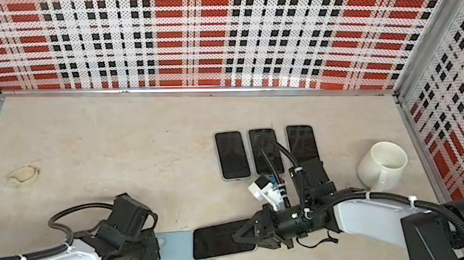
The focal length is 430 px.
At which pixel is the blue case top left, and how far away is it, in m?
(232, 155), 1.081 m
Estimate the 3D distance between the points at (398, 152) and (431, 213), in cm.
49.4
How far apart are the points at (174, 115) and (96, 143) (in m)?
0.221
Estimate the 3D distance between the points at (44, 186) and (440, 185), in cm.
98.6
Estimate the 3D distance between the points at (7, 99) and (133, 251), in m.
0.682
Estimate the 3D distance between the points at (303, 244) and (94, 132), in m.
0.615
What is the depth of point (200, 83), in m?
1.282
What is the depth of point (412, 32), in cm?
112.2
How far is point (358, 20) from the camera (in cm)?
110.8
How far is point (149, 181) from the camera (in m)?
1.071
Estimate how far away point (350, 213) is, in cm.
66.8
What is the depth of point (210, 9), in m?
1.082
